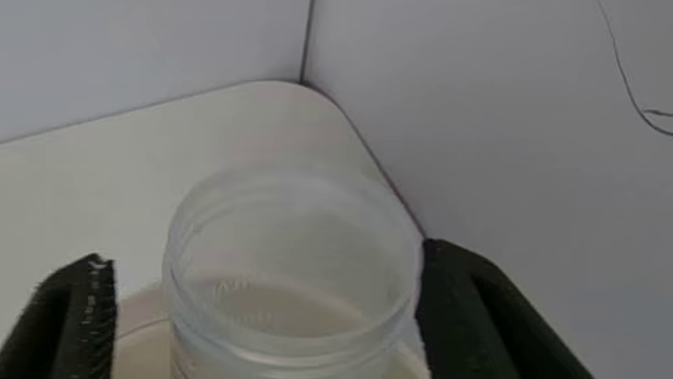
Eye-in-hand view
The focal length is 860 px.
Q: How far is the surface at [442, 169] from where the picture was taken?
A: Around 26.2 cm.
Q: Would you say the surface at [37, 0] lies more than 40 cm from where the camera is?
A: No.
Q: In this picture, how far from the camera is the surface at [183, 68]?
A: Around 30.2 cm.
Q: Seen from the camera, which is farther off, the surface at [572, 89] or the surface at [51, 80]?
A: The surface at [51, 80].
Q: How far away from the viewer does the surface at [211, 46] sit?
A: Around 30.0 cm.
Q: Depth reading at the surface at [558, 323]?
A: Around 22.9 cm.
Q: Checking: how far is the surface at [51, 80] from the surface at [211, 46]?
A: Around 5.6 cm.
